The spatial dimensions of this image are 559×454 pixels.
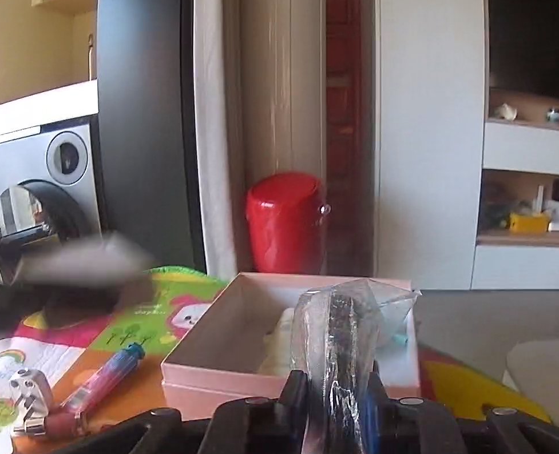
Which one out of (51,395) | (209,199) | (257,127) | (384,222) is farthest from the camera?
(384,222)

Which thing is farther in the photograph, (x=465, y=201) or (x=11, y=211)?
(x=465, y=201)

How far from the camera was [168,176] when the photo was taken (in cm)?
136.9

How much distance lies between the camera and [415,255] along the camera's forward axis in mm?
1784

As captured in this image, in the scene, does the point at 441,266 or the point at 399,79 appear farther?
the point at 441,266

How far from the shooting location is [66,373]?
41.7cm

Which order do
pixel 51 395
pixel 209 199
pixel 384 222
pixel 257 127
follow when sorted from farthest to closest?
pixel 384 222 > pixel 257 127 > pixel 209 199 > pixel 51 395

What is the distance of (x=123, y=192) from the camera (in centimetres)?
140.9

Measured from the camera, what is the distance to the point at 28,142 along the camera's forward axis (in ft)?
4.535

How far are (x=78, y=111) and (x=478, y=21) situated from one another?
157.1 centimetres

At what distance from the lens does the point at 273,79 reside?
1.528 metres

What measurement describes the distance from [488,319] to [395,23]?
1279mm

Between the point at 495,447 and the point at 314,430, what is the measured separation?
5.4 cm

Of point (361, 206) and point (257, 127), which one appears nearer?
point (257, 127)

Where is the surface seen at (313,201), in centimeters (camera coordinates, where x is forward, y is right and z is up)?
(133.0, 10.6, 8.0)

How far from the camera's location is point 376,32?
158.5cm

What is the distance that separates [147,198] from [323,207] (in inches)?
23.23

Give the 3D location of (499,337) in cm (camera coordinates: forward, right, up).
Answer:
(143.9, 83.7, -40.9)

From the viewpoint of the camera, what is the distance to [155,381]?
0.406 metres

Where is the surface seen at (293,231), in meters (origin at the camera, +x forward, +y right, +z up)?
(1.325, 0.044, -0.015)

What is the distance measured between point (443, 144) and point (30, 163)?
162.0 cm

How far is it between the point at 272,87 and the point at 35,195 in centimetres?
93.1

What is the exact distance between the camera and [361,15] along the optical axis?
181.8 centimetres
